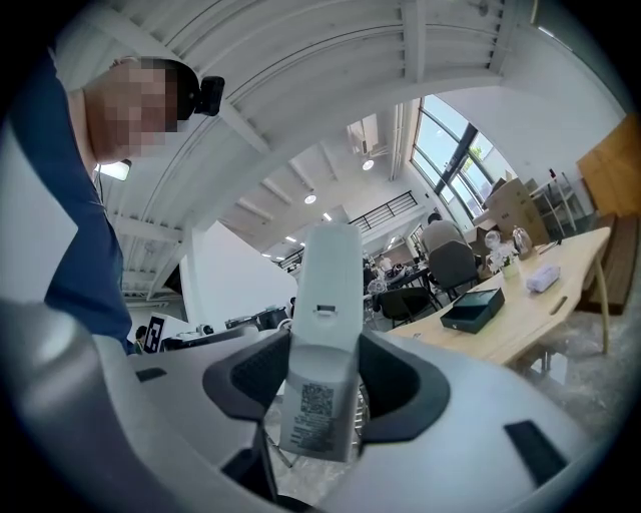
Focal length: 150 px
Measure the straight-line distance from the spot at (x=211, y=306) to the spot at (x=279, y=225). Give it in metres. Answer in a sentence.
In the real scene, the spot at (x=211, y=306) and the spot at (x=279, y=225) are separated by 6.54 m, point to point.

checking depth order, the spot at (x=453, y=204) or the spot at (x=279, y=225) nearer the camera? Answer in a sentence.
For the spot at (x=453, y=204) versus the spot at (x=279, y=225), closer to the camera is the spot at (x=453, y=204).

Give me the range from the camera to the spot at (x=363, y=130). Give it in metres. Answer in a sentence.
The photo places the spot at (x=363, y=130) at a depth of 4.33 m.

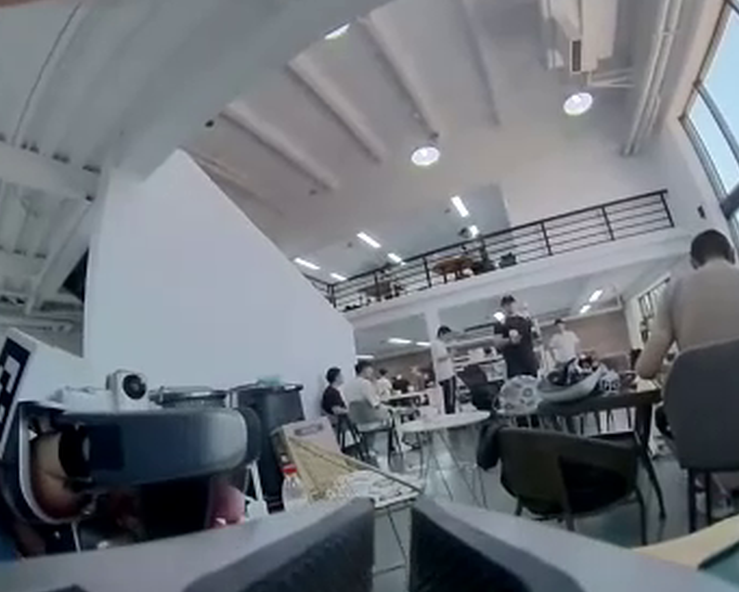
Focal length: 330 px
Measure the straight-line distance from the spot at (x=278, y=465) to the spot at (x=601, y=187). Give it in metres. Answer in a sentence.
In the real scene, the spot at (x=278, y=465) and the spot at (x=601, y=187) are separated by 7.40 m, point to point.

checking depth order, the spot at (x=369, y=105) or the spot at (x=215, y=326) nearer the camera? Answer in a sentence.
For the spot at (x=369, y=105) versus the spot at (x=215, y=326), closer to the camera is the spot at (x=215, y=326).

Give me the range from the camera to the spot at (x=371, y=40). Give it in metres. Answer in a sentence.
The photo places the spot at (x=371, y=40) at a depth of 4.79 m.

